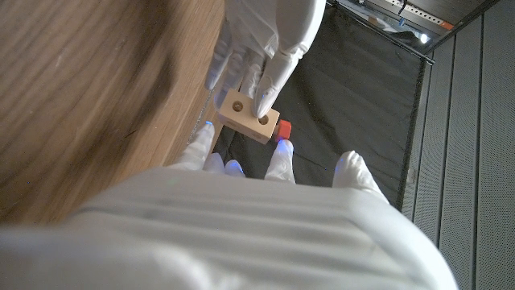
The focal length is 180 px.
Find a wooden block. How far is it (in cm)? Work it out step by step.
Location: (236, 117)
Edge pixels: (222, 103), (273, 129)
Size in pixels = sqrt((273 - 222)^2 + (129 - 103)^2) = 57 px
Real size: about 5.8 cm
Depth = focal length * real size / size in pixels = 180 * 5.8 / 57 = 18.3 cm
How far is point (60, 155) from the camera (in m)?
0.16
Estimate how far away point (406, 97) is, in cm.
88.3
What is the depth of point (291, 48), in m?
0.17
